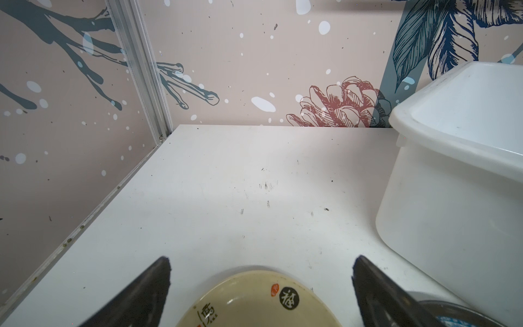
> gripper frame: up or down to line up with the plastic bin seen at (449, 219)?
Down.
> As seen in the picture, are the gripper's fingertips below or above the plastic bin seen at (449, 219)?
Below.
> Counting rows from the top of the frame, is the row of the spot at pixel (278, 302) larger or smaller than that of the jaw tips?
Larger.
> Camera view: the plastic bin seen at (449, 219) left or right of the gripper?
Right.
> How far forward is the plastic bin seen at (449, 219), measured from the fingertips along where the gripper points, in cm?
Roughly 5.2 cm.
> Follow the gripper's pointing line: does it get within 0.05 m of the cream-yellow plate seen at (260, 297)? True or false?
False.
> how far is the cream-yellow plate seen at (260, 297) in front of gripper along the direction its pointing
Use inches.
Roughly 1.6 in.
